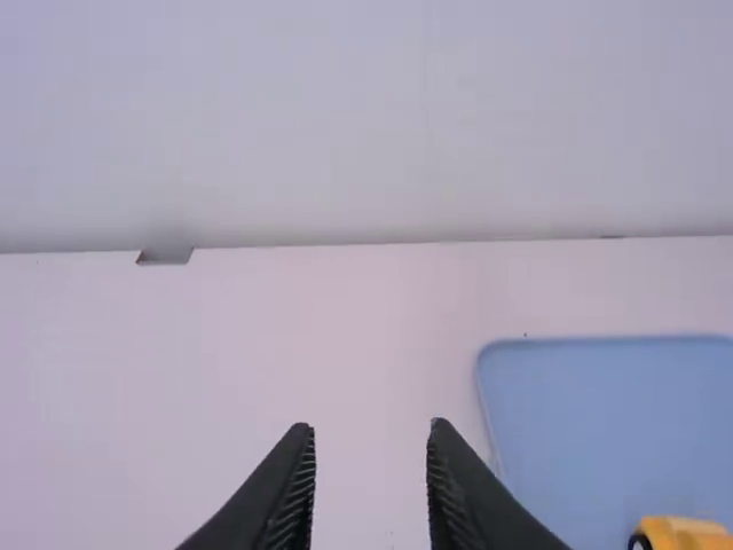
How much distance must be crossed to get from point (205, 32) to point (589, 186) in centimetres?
45.6

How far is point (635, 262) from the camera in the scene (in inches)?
21.38

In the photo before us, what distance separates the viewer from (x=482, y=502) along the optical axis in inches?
2.57

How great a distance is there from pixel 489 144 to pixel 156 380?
42.5 cm

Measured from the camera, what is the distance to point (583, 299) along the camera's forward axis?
19.45 inches

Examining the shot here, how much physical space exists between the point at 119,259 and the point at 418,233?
0.38 m

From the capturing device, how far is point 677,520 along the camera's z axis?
0.951ft

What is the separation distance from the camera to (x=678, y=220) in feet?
1.89

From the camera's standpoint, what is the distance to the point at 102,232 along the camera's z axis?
1.907ft

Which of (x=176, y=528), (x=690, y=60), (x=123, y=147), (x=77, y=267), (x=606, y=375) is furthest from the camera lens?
(x=77, y=267)

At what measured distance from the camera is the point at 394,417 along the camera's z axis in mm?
385

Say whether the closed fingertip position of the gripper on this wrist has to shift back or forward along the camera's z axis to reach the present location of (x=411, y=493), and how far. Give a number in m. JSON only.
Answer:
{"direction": "forward", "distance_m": 0.241}

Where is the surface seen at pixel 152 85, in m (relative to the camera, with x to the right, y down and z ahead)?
(-0.223, -0.202, 0.462)

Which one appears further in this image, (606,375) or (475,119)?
(475,119)

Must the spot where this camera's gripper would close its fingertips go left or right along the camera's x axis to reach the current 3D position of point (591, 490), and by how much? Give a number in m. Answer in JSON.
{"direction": "right", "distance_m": 0.165}

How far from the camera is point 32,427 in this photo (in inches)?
14.93

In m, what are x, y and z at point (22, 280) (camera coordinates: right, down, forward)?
(-0.411, 0.000, 0.529)

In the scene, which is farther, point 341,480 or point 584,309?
point 584,309

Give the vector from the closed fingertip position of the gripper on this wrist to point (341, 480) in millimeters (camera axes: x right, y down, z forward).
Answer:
(-21, 119, 249)

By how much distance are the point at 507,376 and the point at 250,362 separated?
242 mm

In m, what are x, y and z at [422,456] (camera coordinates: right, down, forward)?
(0.043, 0.141, 0.358)

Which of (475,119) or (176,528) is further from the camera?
(475,119)

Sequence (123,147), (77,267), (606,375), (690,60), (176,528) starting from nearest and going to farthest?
(176,528) < (606,375) < (690,60) < (123,147) < (77,267)

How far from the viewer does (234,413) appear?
15.34 inches

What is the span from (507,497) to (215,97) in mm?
498

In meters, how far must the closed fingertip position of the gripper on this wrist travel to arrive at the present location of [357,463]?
0.28

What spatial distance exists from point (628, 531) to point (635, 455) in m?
0.06
